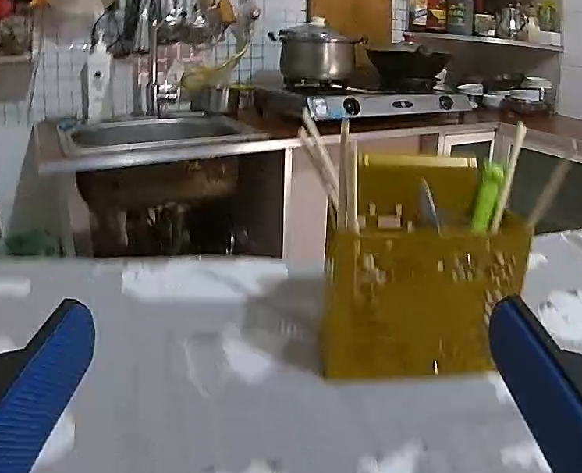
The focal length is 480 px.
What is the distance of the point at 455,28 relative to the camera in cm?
188.7

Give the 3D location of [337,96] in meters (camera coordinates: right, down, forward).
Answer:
(0.134, -0.399, 1.338)

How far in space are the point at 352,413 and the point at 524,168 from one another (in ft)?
4.99

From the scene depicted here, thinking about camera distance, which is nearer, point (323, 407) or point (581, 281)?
point (323, 407)

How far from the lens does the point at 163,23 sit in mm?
1354

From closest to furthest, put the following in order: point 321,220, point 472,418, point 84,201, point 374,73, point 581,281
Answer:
point 472,418, point 581,281, point 84,201, point 321,220, point 374,73

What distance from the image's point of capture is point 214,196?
1242 mm

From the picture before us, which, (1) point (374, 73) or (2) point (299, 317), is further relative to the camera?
(1) point (374, 73)

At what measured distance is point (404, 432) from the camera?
312 millimetres

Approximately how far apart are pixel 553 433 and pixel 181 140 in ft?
3.95

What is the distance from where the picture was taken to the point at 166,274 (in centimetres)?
50.7

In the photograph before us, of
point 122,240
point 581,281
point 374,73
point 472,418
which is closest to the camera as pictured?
point 472,418

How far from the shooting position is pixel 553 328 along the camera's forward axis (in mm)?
413

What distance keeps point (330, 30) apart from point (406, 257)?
1.22 m

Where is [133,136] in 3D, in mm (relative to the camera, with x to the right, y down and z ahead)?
(-427, -264, 1239)

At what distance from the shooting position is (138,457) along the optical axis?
0.28 m

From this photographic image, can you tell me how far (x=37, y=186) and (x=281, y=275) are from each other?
1.26 m

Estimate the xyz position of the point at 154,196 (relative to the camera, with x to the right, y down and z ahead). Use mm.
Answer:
(-336, -94, 1152)

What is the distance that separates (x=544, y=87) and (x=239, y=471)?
2.09m

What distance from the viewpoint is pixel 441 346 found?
1.171ft

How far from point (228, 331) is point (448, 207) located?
21.9 cm

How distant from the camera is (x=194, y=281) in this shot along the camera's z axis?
1.636ft

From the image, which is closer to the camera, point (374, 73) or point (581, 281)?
point (581, 281)
